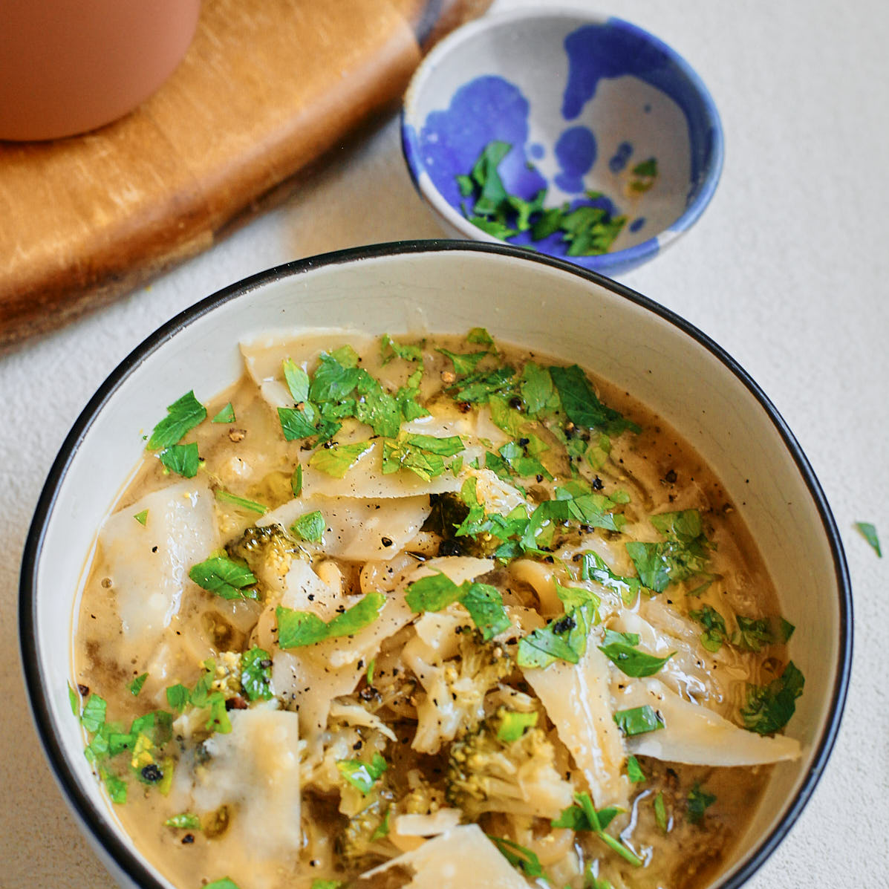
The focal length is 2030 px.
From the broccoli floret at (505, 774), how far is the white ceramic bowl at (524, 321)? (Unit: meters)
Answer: ~0.104m
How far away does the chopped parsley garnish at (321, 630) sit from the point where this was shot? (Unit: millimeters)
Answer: Close to 376mm.
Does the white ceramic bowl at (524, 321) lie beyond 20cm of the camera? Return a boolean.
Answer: true
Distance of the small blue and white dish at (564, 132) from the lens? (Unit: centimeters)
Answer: Its depth is about 50.1cm.
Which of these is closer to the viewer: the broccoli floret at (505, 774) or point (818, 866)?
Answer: It looks like the broccoli floret at (505, 774) is nearer.
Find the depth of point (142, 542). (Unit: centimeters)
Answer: 39.5cm from the camera.
